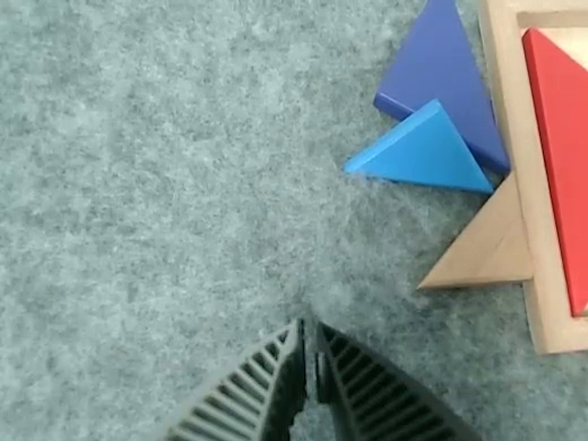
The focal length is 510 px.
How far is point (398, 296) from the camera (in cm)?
15.0
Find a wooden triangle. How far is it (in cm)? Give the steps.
Position in the image: (482, 243)
Edge pixels: (465, 228), (528, 280)
Span in the image = sqrt((528 - 465)**2 + (280 - 228)**2) = 82 px
True span ~ 2.4 cm
Distance from the camera = focal length * true span / span in the image = 510 * 2.4 / 82 = 14.9 cm
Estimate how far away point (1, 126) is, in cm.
15.0
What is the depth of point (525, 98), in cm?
16.5
